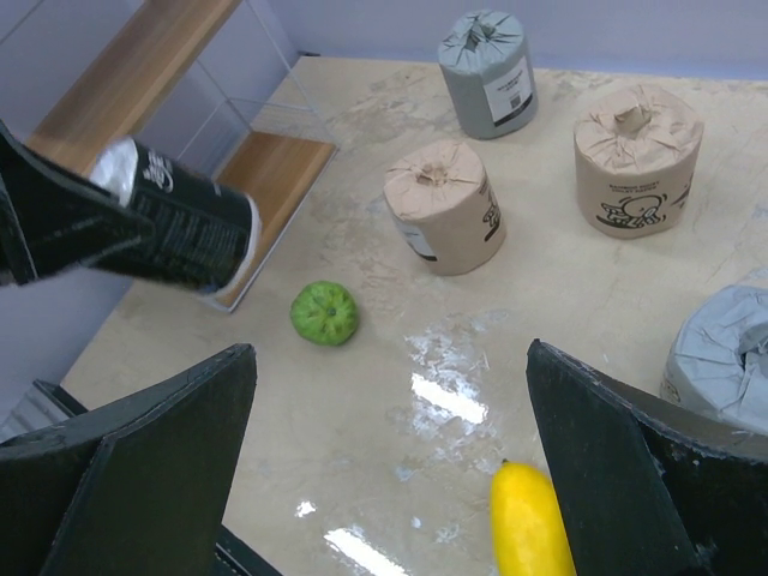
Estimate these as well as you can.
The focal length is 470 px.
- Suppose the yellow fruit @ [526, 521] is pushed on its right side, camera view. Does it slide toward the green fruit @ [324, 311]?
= yes
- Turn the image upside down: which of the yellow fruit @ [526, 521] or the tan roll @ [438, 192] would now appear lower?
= the tan roll
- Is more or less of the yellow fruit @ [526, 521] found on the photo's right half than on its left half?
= more
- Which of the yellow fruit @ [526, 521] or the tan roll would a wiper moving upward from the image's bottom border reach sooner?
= the yellow fruit
